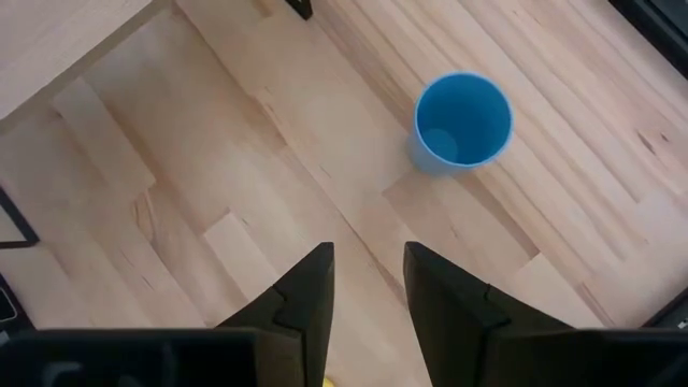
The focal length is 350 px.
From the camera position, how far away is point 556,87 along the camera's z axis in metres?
0.383

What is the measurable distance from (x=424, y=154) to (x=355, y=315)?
180 millimetres

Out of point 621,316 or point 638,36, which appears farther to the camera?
point 638,36

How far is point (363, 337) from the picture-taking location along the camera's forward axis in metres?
0.355

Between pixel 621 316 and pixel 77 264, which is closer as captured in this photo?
pixel 621 316

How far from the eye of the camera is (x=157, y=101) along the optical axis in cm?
39.8

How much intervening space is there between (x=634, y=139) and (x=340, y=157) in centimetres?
32.0

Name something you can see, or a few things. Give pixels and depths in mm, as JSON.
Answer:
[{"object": "blue cup", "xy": [462, 118], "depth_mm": 342}]

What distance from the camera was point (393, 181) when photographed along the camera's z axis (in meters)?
0.376

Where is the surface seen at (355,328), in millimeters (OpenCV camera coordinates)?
(15, 136, 357)

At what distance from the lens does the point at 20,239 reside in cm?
38.2

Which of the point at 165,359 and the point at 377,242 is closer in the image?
the point at 165,359

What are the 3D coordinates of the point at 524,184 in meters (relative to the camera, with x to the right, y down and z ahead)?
(0.196, -0.012, 0.370)

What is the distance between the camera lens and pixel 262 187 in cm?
38.0

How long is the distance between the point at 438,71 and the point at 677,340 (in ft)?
1.292

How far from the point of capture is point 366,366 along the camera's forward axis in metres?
0.352

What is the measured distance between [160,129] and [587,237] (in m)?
0.479

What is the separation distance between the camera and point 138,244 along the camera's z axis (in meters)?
0.378
